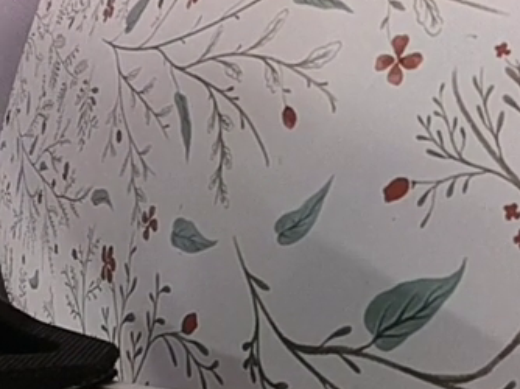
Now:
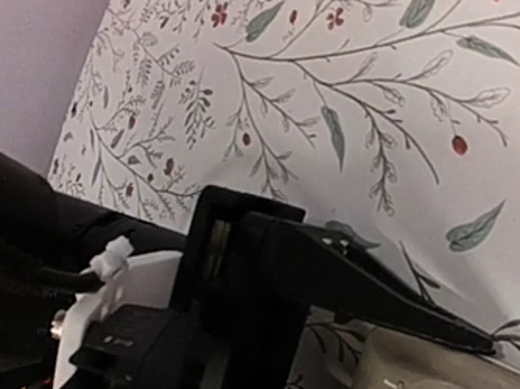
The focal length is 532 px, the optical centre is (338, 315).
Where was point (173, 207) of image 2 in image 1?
[68, 213]
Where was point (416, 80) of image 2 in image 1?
[254, 49]
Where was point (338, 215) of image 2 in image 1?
[184, 212]
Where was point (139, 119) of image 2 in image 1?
[48, 123]
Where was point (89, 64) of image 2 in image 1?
[20, 71]
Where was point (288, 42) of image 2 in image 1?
[155, 28]
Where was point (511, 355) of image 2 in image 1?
[340, 372]
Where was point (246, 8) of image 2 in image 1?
out of view
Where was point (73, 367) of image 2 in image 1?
out of view
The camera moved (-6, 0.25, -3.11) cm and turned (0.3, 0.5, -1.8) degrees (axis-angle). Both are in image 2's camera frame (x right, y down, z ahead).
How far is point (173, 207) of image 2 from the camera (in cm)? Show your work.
Same point in image 1: (68, 213)
Lens distortion: too large to triangulate
Estimated depth ≈ 31.8 cm
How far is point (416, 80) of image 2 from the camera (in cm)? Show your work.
Same point in image 1: (254, 49)
Lens distortion: too large to triangulate
Estimated depth ≈ 20.0 cm
